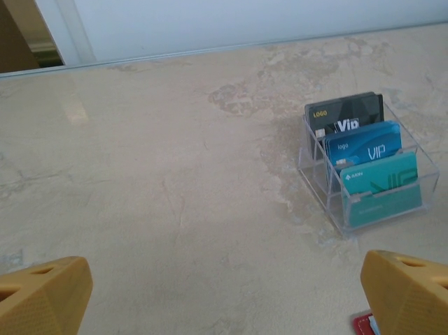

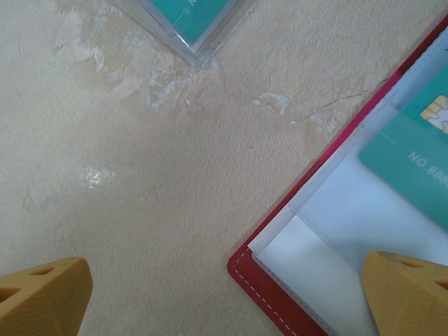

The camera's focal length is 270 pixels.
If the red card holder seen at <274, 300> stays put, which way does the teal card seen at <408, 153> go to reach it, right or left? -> left
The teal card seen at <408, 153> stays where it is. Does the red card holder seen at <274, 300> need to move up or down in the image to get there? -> up
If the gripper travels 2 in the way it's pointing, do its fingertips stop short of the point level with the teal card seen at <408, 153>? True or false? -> false
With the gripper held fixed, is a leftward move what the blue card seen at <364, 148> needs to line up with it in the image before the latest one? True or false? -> true
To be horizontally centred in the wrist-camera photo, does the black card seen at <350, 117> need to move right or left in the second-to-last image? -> left
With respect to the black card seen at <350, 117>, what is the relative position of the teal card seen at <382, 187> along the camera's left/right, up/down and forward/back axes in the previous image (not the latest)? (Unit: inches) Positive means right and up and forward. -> [0.8, -2.9, -1.0]
